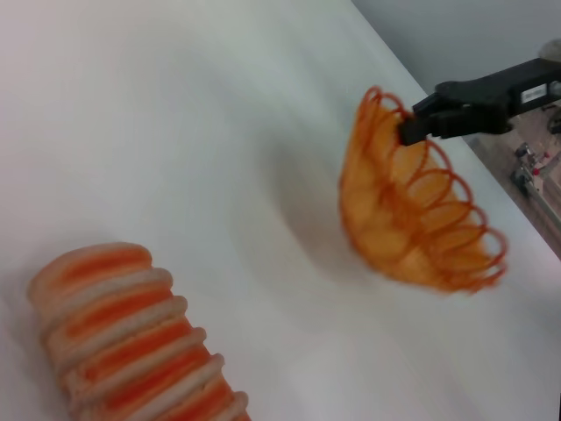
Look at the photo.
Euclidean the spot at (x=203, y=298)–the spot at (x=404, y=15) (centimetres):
65
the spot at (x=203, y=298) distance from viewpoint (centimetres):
32
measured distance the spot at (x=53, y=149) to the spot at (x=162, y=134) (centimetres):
8
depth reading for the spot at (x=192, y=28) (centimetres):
46
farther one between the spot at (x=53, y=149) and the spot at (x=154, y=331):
spot at (x=53, y=149)
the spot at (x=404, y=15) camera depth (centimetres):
81
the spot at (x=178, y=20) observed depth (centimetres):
46
